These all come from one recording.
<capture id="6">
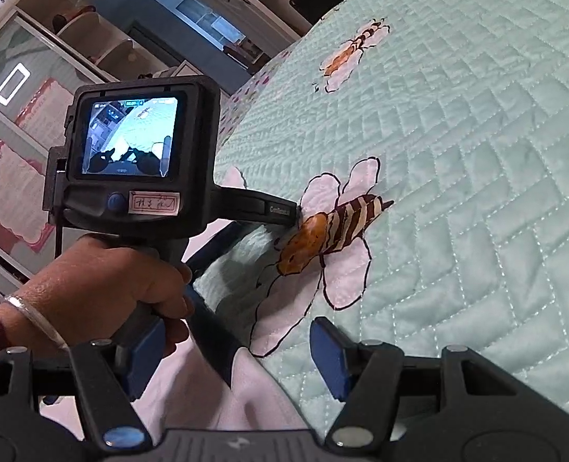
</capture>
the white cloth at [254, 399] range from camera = 16.2cm
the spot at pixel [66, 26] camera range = 200.2cm
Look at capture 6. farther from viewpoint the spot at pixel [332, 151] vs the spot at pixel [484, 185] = The spot at pixel [332, 151]
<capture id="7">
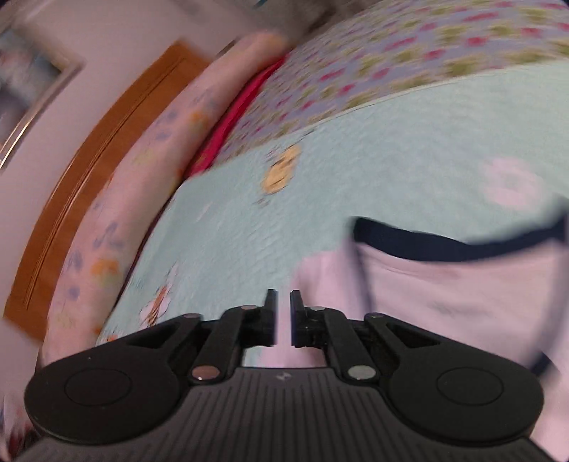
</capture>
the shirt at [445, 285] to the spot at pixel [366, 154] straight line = 18.9cm
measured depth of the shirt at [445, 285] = 15.8cm
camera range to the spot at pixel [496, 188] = 15.9cm
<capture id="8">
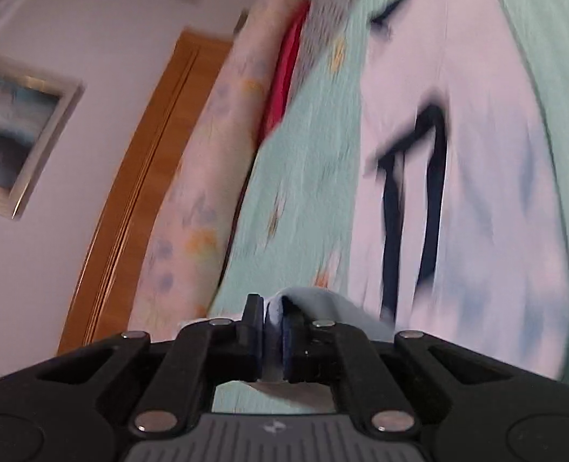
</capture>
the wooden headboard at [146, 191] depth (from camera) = 156.7cm
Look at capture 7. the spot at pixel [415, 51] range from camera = 33.8cm
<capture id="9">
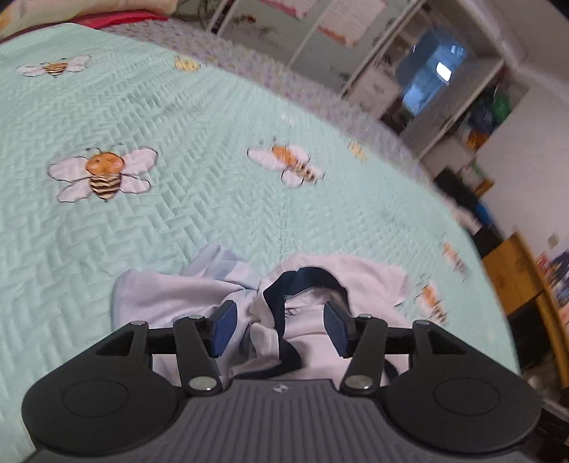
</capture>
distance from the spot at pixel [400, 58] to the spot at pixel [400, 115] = 223.3cm
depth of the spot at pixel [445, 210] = 98.0cm
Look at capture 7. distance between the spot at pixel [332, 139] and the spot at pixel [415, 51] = 24.1cm
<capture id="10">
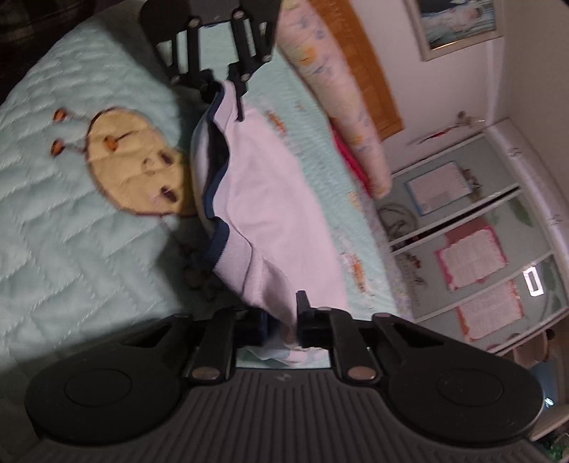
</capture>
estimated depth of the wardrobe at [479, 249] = 198.9cm
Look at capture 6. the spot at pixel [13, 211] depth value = 198.4cm
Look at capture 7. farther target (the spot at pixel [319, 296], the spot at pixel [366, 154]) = The spot at pixel [366, 154]
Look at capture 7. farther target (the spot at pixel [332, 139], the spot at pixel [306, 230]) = The spot at pixel [332, 139]
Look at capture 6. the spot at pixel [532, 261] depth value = 10.0cm
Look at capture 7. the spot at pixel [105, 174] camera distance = 100.8cm
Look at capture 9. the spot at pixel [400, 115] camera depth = 410.7cm
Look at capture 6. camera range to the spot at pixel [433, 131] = 19.1cm
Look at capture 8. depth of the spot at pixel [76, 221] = 160.8cm
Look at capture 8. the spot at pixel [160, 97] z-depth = 171.7cm
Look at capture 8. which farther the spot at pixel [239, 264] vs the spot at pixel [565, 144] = The spot at pixel [239, 264]
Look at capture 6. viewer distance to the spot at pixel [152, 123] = 18.3cm
